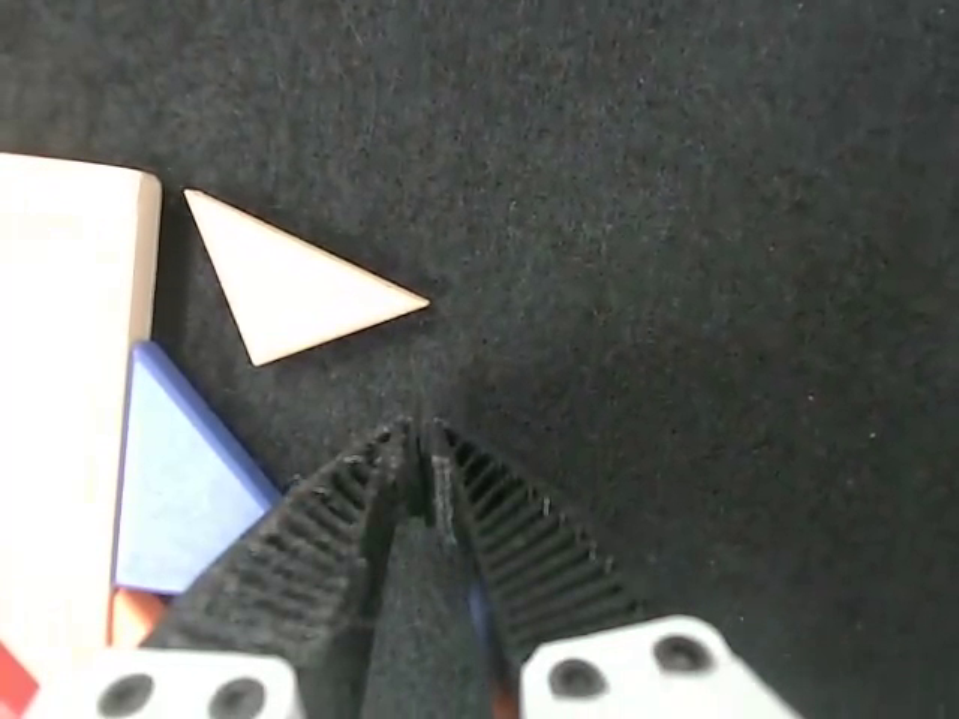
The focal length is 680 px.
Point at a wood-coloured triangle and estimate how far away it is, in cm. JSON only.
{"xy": [283, 277], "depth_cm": 12.9}
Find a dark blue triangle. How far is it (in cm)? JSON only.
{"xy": [180, 481], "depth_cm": 13.2}
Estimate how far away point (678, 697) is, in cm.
7.4
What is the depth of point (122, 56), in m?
0.133
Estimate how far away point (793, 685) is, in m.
0.142
